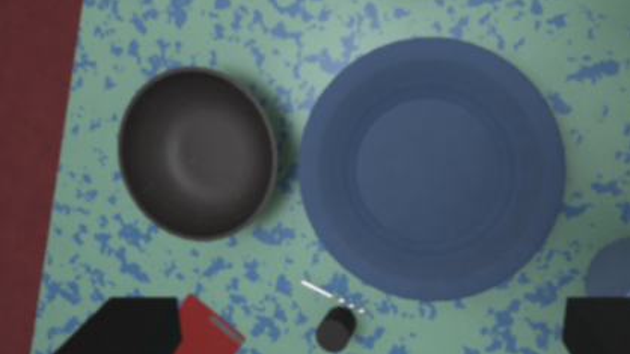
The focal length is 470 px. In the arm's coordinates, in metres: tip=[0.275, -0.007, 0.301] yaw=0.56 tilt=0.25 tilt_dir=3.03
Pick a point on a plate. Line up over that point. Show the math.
Plate: pixel (431, 169)
Where the gripper would land: (436, 178)
Offset right in the picture ≈ -0.002 m
Offset up in the picture ≈ 0.006 m
Picture right, in the arm's axes = (cos(yaw), sin(yaw)) = (cos(0.56), sin(0.56)) = (0.847, 0.531)
Picture up, in the arm's axes = (-sin(yaw), cos(yaw)) = (-0.531, 0.847)
Move = offset right × picture right + offset up × picture up = -0.002 × (0.847, 0.531) + 0.006 × (-0.531, 0.847) = (-0.005, 0.004) m
Target = tip + move = (0.275, -0.007) + (-0.005, 0.004) = (0.270, -0.003) m
Distance to move = √((-0.005)² + 0.004²) = 0.006 m
Lined up to begin with (within 0.02 m)? 0.006 < 0.02, so yes
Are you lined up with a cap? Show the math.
Cap: pixel (336, 329)
Where the gripper would land: (436, 178)
Offset right in the picture ≈ -0.060 m
Offset up in the picture ≈ -0.096 m
Picture right, in the arm's axes = (cos(yaw), sin(yaw)) = (cos(0.56), sin(0.56)) = (0.847, 0.531)
Picture up, in the arm's axes = (-sin(yaw), cos(yaw)) = (-0.531, 0.847)
Move = offset right × picture right + offset up × picture up = -0.060 × (0.847, 0.531) + (-0.096) × (-0.531, 0.847) = (0.000, -0.113) m
Target = tip + move = (0.275, -0.007) + (0.000, -0.113) = (0.275, -0.120) m
Distance to move = √(0.000² + (-0.113)²) = 0.113 m
Lined up (within 0.02 m)? 0.113 ≥ 0.02, so no
